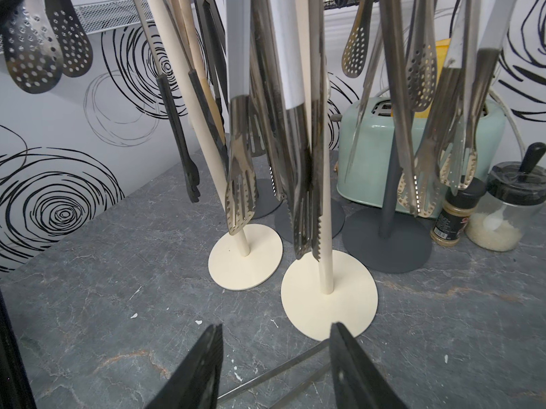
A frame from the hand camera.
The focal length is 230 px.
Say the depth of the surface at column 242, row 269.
15.8 inches
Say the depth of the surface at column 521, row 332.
10.4 inches
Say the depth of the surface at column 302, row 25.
4.5 inches
